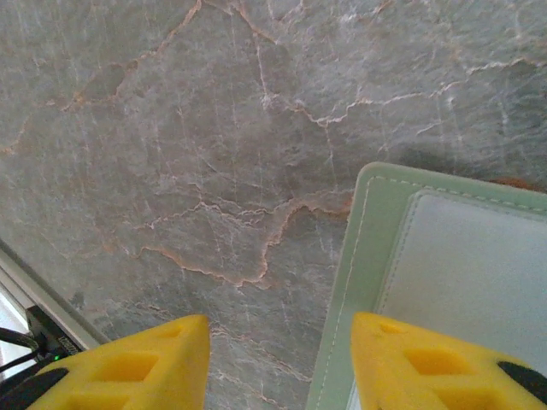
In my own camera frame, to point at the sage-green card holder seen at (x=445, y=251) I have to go up.
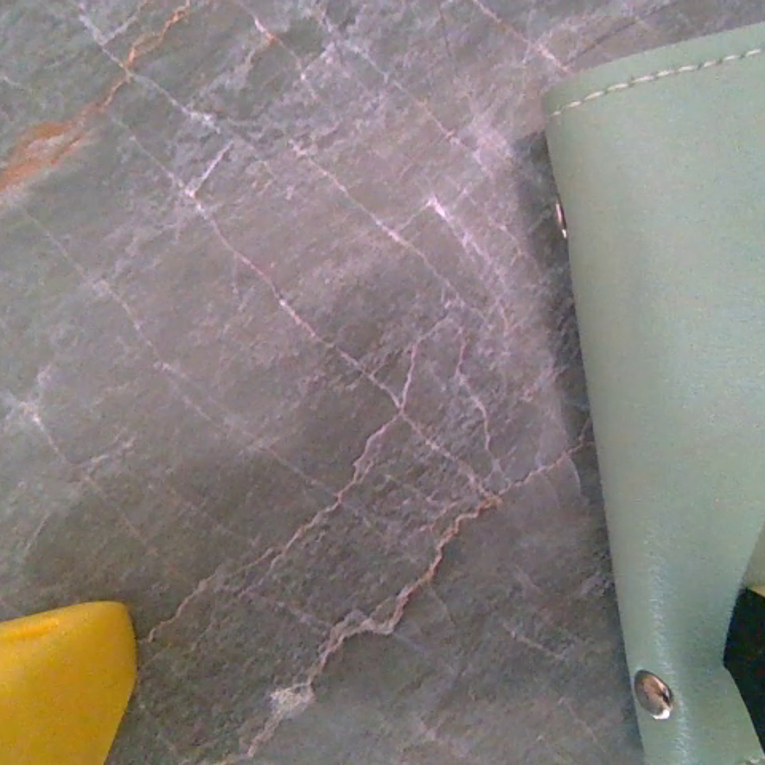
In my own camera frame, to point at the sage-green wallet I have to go up.
